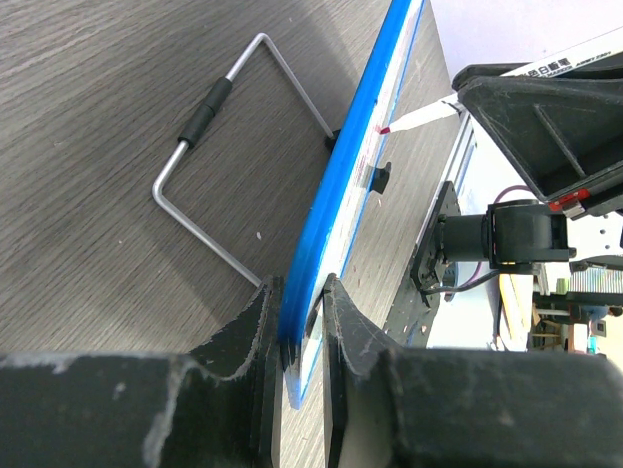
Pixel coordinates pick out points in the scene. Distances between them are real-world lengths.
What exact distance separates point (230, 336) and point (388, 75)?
3.36 inches

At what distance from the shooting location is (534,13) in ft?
1.853

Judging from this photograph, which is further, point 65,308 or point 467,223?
point 467,223

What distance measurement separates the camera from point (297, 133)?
0.302m

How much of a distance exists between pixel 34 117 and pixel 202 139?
8.6 cm

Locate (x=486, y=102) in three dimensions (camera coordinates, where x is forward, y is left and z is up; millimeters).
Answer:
(197, -88, 66)

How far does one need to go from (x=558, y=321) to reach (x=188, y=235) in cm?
330.0

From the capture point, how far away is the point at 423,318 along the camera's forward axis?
19.36 inches

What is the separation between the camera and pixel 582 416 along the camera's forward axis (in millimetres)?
31

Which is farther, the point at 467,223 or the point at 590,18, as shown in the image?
the point at 590,18

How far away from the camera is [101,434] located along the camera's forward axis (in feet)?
0.097

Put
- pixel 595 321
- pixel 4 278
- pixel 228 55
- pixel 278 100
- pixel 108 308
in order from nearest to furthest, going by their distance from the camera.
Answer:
pixel 4 278 → pixel 108 308 → pixel 228 55 → pixel 278 100 → pixel 595 321

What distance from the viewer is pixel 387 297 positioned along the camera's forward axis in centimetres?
41.8

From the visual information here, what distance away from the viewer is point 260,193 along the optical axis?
26.6 centimetres

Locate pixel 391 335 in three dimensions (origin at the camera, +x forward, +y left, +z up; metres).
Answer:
(0.422, -0.086, -0.109)

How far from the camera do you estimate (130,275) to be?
7.50 inches

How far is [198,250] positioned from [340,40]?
248mm

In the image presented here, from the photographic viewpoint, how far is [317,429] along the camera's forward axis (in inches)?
12.13

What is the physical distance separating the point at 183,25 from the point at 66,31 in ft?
0.221

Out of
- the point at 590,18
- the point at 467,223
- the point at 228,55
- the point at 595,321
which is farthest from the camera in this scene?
the point at 595,321

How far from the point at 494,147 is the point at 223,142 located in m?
0.657

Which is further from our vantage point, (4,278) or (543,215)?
(543,215)

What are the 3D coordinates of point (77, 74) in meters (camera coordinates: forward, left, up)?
(0.174, 0.105, 0.071)
